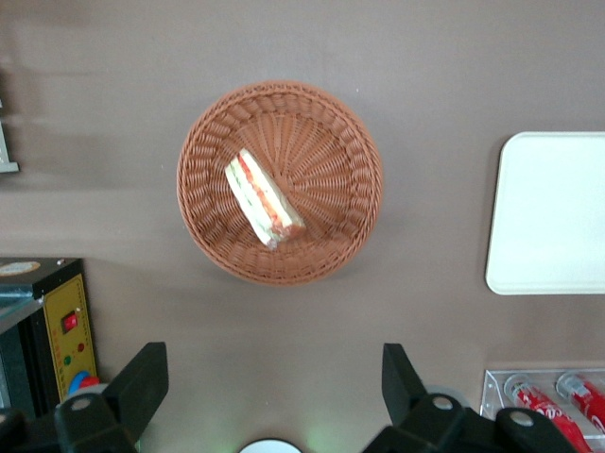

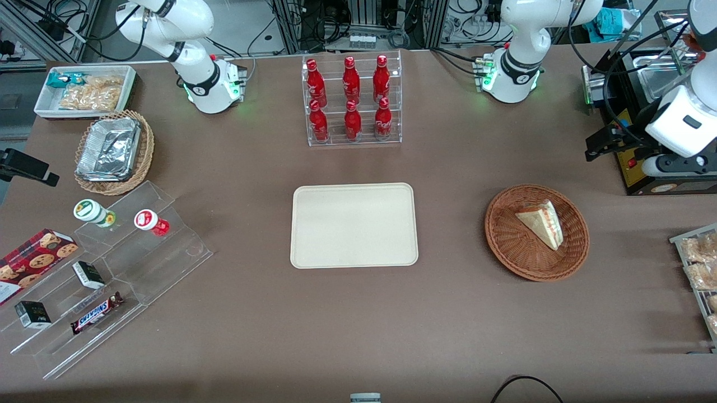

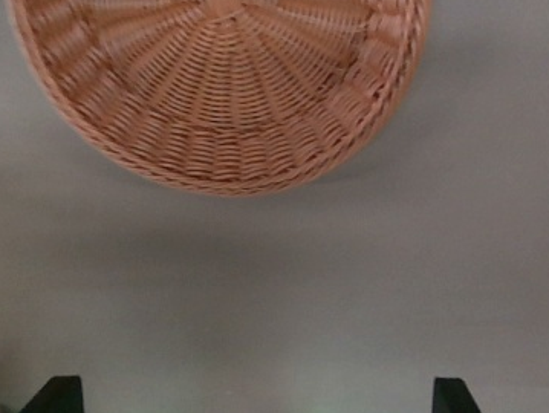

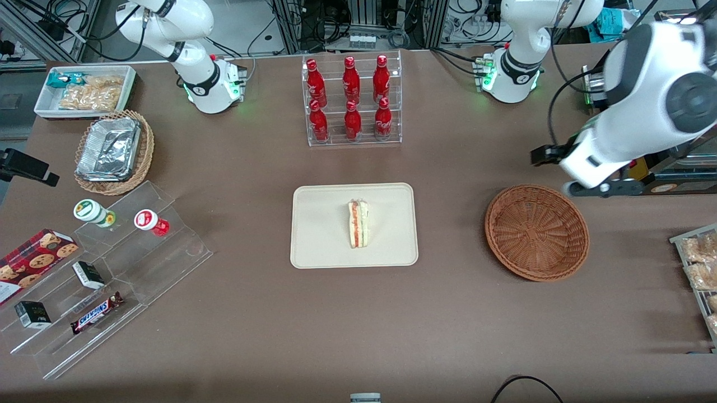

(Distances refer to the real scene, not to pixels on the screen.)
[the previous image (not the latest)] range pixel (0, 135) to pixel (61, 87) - 11 cm
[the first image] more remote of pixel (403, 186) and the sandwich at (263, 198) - pixel (403, 186)
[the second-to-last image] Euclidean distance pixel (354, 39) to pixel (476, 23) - 10 cm
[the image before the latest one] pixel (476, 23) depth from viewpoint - 45 cm
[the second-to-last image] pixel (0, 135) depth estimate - 52 cm
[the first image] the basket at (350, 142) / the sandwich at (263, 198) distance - 15 cm
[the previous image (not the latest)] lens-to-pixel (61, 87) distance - 45 cm
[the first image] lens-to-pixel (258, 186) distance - 50 cm
